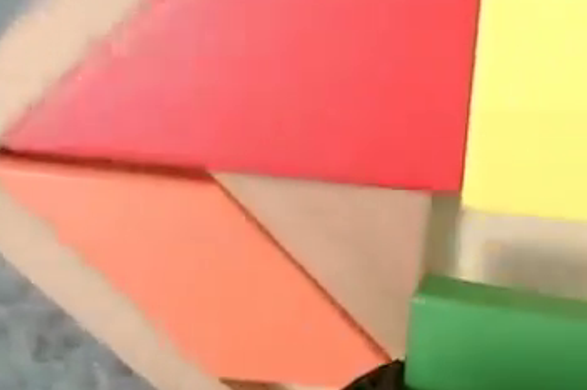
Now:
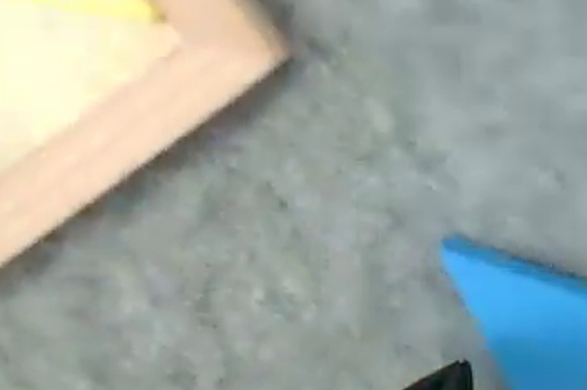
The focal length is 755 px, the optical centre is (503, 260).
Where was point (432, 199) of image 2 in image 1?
out of view
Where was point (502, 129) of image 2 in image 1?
out of view
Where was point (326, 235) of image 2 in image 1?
out of view
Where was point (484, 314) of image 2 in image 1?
out of view
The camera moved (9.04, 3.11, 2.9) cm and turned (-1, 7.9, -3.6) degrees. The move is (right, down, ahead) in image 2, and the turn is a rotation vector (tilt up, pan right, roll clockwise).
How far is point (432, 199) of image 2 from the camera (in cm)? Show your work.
In image 1: out of view, so can't triangulate
Depth ≈ 13.2 cm
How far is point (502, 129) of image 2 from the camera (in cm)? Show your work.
In image 1: out of view, so can't triangulate
Depth ≈ 12.9 cm
